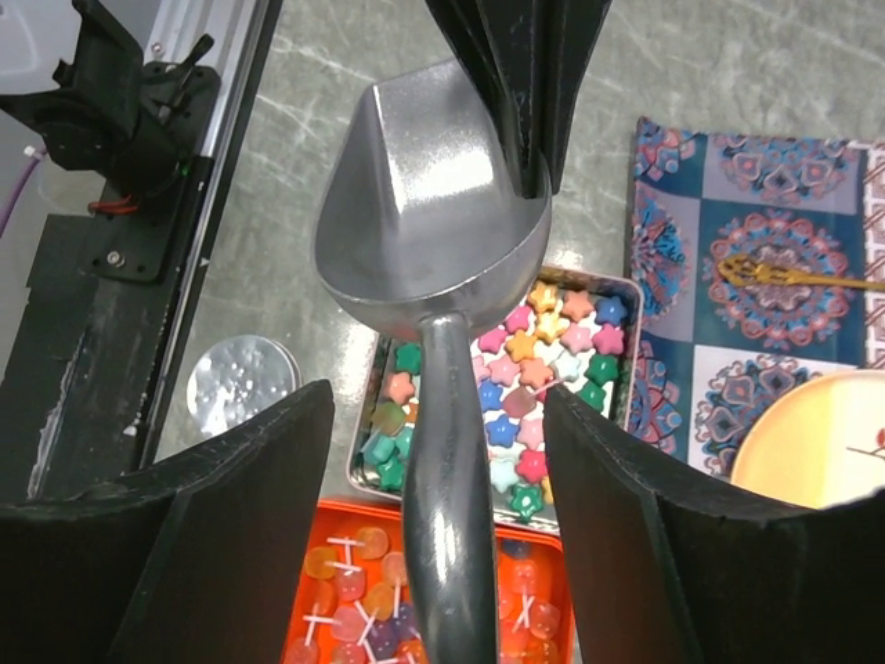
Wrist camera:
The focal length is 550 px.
> State the distance between the gripper fingertips and the scoop. (Unit: cm)
~8.5 cm.
> left or right to line up w/ the gold fork?
Right.
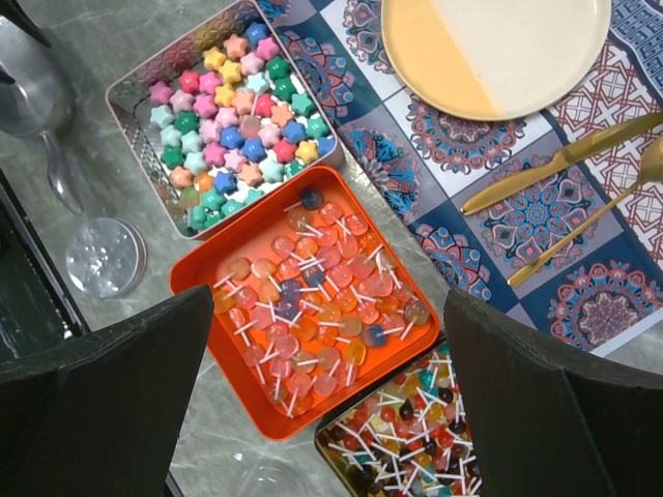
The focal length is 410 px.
> State the distance between the gripper fingertips and the yellow plate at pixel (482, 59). (Unit: cm)
~33.8 cm.
